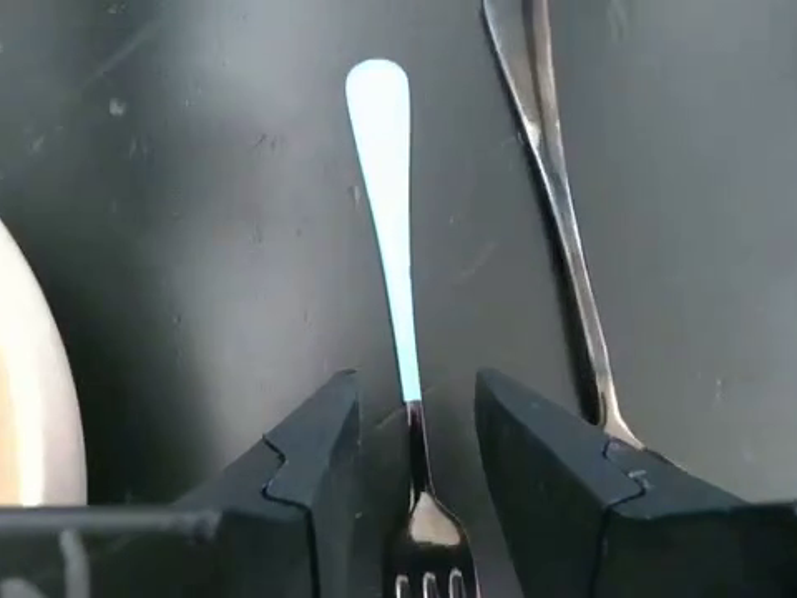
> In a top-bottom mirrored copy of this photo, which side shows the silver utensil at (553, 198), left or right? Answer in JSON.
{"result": "right"}
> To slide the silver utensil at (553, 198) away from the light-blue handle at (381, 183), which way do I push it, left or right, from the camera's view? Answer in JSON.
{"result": "right"}
